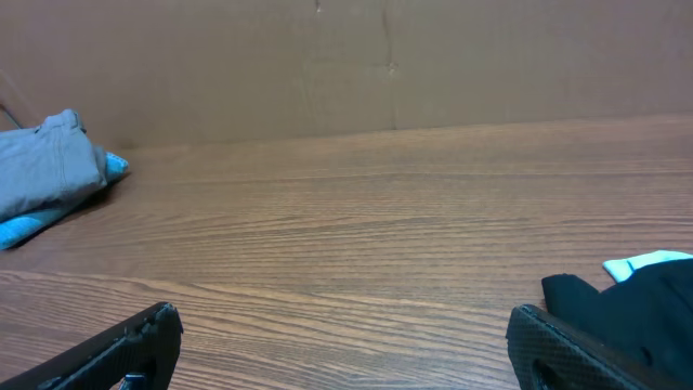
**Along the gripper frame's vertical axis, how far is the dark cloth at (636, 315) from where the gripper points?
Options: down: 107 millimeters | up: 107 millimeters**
down: 107 millimeters

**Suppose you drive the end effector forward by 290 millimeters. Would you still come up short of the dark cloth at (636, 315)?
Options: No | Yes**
No

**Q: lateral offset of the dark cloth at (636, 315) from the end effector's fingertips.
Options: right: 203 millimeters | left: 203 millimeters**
right: 203 millimeters

